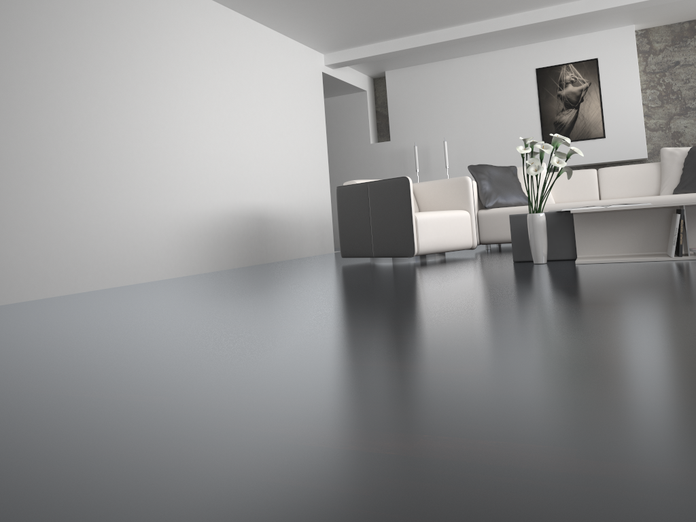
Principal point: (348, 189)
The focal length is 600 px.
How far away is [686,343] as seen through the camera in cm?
135

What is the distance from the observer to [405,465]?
0.78 m

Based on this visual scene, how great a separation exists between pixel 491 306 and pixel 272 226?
14.0ft

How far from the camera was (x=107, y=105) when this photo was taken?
433 centimetres

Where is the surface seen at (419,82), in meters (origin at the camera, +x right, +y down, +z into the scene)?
(1.01, -1.50, 8.42)

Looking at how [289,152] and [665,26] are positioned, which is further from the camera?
[665,26]

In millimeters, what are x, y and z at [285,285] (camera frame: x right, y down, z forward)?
(-366, 558, 3482)

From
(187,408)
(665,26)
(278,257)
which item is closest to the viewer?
(187,408)

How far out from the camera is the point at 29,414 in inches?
45.3

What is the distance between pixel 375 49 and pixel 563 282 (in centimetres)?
512

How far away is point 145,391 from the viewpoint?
4.16ft

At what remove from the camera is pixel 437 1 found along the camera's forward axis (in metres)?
6.03

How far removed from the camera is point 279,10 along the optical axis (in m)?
5.96

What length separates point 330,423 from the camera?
0.97m

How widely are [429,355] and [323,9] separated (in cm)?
513

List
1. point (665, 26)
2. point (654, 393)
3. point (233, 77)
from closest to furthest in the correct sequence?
point (654, 393) < point (233, 77) < point (665, 26)

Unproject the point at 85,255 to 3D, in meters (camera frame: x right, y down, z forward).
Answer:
(-1.77, 0.45, 4.04)

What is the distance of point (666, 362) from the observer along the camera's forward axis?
1.20m

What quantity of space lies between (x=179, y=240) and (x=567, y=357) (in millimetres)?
4035

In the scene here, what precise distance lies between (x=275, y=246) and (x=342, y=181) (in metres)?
2.89

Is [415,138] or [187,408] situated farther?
[415,138]

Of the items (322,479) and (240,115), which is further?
(240,115)

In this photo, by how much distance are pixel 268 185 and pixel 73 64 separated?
2455 mm
